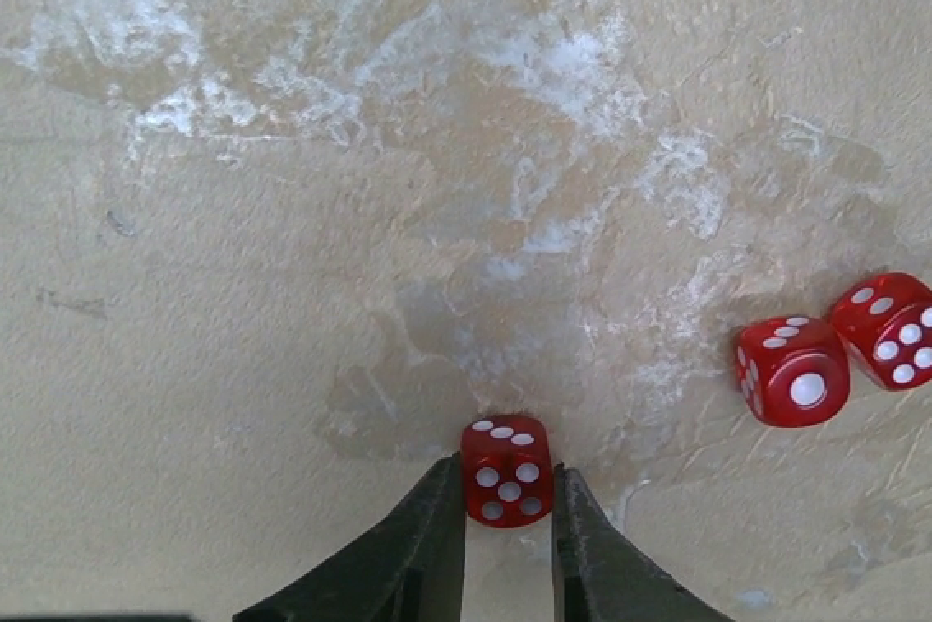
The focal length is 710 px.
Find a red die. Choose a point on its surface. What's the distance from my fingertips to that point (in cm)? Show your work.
Where the fingertips would meet: at (508, 478), depth ≈ 14.8 cm
Red die: at (503, 446), depth ≈ 14.3 cm
Ahead = object depth − fingertip depth = 14.3 − 14.8 = -0.5 cm
Right of the fingertips ≈ -0.1 cm
Down from the fingertips ≈ -0.7 cm
Distance = √(ahead² + right² + down²) = √((-0.5)² + (-0.1)² + (-0.7)²) = 0.9 cm
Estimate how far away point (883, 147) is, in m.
0.138
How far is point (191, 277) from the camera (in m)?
0.136
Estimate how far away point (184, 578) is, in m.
0.160
